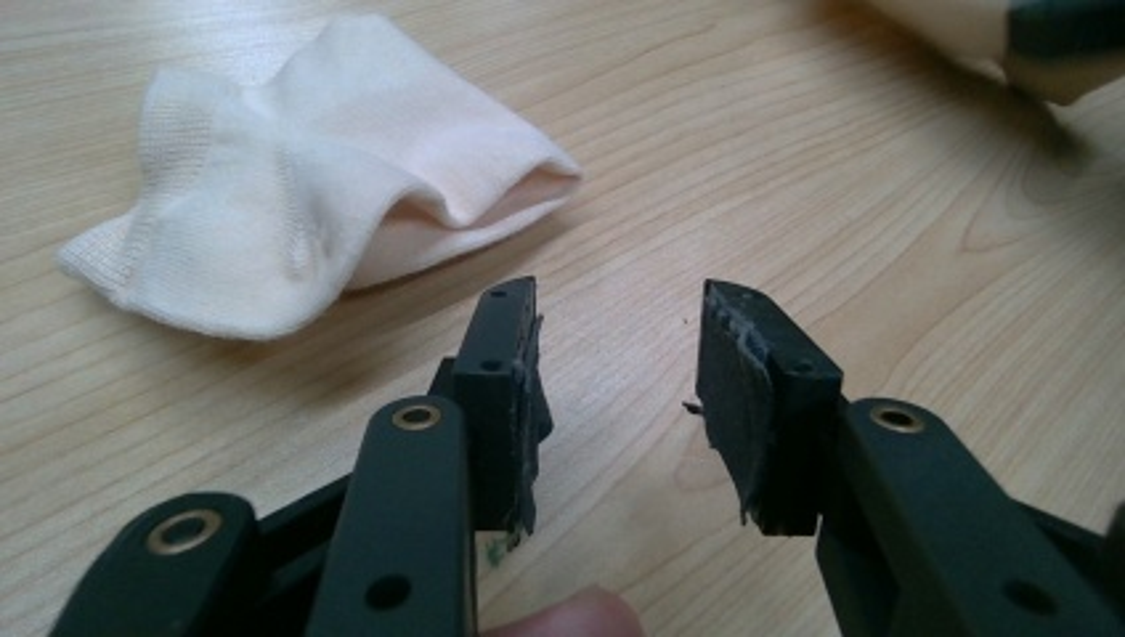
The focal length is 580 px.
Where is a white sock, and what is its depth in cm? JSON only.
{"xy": [332, 176], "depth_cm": 11.8}
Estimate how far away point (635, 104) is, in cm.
19.4
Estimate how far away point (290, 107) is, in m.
0.14
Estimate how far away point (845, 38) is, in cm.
24.5
